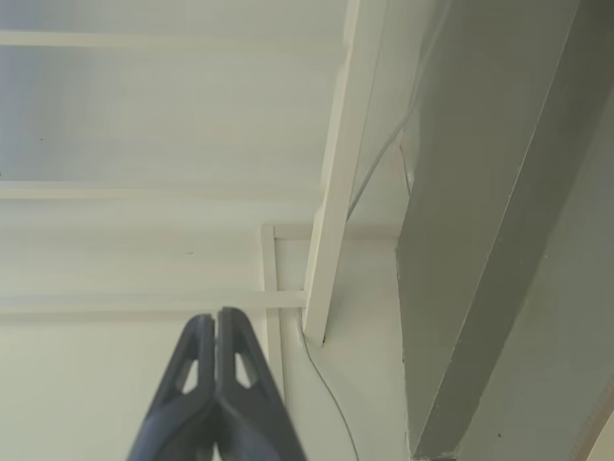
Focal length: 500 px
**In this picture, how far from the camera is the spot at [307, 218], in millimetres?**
Estimated at 923 mm.

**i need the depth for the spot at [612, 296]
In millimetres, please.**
Depth: 597 mm.

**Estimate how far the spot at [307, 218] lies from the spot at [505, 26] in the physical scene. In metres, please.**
It comes to 0.427 m.

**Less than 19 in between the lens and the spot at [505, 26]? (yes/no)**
no

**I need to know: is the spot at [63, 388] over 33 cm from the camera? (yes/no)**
yes

